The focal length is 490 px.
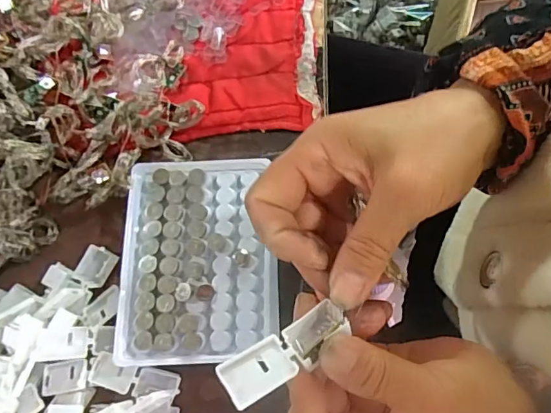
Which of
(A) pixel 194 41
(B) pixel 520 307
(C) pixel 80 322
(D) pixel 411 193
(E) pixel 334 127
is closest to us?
(D) pixel 411 193

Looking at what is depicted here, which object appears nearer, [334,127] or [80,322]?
[334,127]

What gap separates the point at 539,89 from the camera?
0.23m

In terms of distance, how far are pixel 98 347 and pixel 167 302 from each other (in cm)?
6.0

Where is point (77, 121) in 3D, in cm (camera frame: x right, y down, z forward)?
(-14.0, -6.2, 38.2)

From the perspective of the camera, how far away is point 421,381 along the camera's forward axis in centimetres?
20.0

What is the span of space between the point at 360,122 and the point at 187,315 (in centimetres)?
17.3

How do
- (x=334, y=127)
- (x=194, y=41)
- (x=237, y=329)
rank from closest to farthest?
(x=334, y=127), (x=237, y=329), (x=194, y=41)

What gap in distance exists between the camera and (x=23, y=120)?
0.37 meters

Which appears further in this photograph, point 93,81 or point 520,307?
point 93,81

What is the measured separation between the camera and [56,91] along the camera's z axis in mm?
389

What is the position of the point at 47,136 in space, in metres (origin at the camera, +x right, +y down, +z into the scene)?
(-0.154, -0.049, 0.367)

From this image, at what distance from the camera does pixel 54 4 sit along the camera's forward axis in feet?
1.34

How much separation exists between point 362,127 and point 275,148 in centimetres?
15.9

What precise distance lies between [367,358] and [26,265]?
0.28 metres

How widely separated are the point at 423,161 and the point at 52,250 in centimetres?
28.9

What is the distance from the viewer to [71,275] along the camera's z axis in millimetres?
364

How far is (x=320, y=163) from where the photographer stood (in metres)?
0.21

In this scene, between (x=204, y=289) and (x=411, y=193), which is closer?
(x=411, y=193)

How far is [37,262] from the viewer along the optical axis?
0.38m

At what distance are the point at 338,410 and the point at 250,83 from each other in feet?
0.82

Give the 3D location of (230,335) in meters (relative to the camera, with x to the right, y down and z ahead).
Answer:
(-0.026, 0.080, 0.313)

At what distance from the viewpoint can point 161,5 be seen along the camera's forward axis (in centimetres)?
40.5
